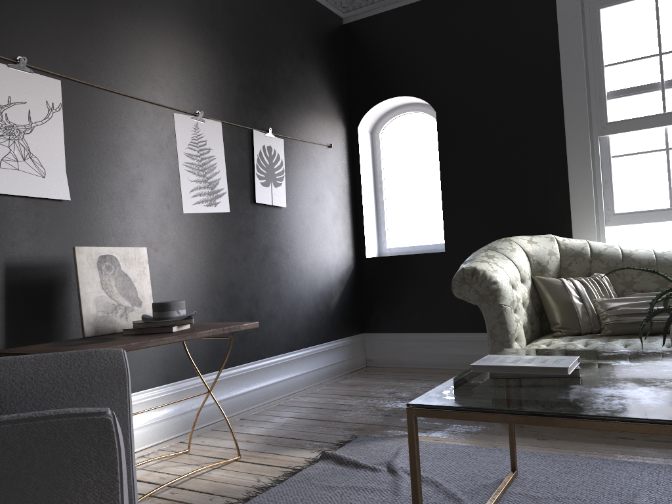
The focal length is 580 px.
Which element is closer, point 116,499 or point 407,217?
point 116,499

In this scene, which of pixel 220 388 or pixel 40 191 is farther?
pixel 220 388

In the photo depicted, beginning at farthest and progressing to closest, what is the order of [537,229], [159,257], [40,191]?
[537,229]
[159,257]
[40,191]

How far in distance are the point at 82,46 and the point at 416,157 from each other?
347 centimetres

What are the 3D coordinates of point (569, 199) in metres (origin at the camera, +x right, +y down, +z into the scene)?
(1.95, -0.54, 4.85)

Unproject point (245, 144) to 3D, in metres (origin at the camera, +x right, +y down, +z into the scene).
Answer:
(-0.69, -0.91, 4.42)

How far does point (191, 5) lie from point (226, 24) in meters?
0.35

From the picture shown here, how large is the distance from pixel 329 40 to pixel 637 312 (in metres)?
3.75

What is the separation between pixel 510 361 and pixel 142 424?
233 centimetres

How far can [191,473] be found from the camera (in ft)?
9.07

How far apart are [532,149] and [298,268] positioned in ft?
7.39

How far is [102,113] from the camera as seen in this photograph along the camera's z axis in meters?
3.32

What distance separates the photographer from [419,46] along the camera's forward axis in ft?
18.0

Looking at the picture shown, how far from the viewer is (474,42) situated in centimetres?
523

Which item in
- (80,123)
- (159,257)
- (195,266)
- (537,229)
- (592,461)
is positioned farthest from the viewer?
(537,229)

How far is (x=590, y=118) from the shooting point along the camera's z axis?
15.3ft

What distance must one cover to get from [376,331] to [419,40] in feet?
9.25

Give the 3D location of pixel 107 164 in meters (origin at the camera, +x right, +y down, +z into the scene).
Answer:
(-1.30, -0.57, 3.33)

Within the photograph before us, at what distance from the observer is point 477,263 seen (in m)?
3.69

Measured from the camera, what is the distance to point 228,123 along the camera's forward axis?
425 centimetres

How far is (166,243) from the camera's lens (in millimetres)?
3675

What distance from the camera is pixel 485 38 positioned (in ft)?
17.0

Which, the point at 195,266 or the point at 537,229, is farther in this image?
the point at 537,229
